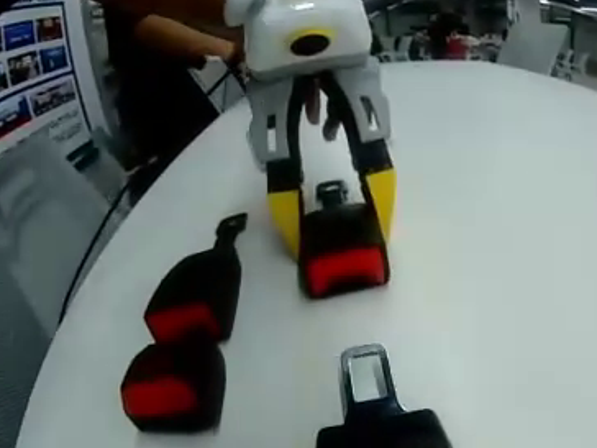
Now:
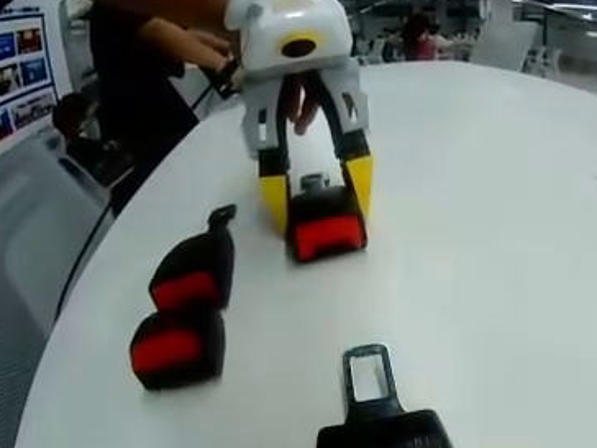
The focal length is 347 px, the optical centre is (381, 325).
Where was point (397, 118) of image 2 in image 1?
[422, 123]
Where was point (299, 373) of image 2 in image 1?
[303, 429]
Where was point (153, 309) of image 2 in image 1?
[150, 339]
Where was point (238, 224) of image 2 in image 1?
[247, 241]
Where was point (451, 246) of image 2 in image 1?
[478, 282]
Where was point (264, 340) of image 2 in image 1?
[267, 385]
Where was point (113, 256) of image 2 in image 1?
[118, 265]
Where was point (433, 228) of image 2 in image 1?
[459, 258]
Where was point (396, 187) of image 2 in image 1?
[419, 205]
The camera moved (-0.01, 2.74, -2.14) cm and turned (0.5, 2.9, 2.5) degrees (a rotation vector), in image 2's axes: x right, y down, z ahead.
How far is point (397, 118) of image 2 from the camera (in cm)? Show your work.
Match in image 1: (422, 123)
Lens distortion: too large to triangulate
Depth ≈ 49.3 cm
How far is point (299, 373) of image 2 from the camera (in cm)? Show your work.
Match in image 1: (303, 429)
Lens distortion: too large to triangulate
Depth ≈ 17.3 cm
